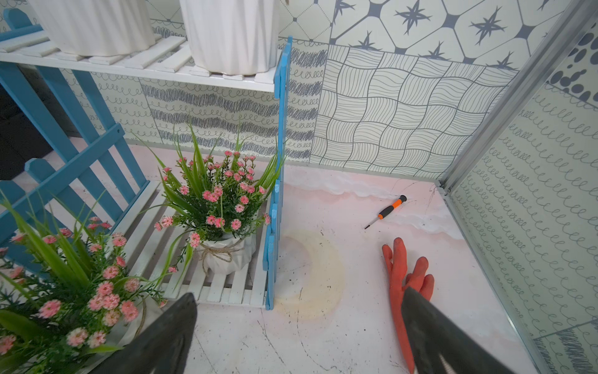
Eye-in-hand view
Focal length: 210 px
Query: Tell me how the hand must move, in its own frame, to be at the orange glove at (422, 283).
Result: Right: 20.2 cm, down: 19.7 cm, forward: 17.4 cm.
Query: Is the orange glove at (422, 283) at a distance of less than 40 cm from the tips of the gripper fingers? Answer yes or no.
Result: Yes.
